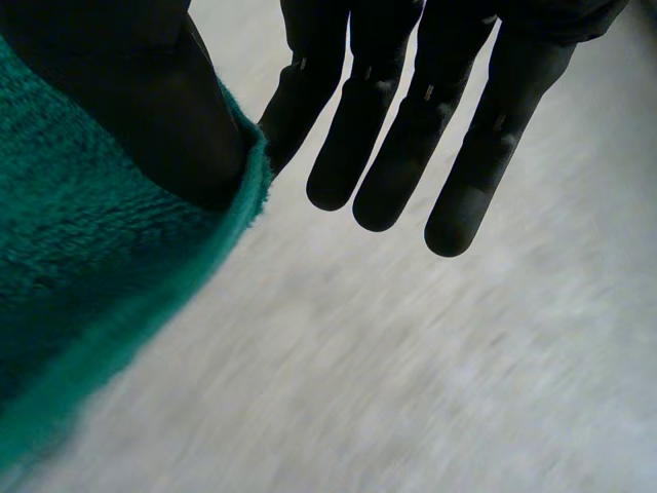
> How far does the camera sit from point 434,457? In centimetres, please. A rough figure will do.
53 centimetres
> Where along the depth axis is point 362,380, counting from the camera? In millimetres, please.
524 millimetres
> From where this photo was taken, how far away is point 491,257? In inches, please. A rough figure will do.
25 inches
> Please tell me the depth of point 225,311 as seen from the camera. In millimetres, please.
482 millimetres
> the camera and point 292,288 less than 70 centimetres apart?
yes
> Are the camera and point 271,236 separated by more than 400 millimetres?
yes
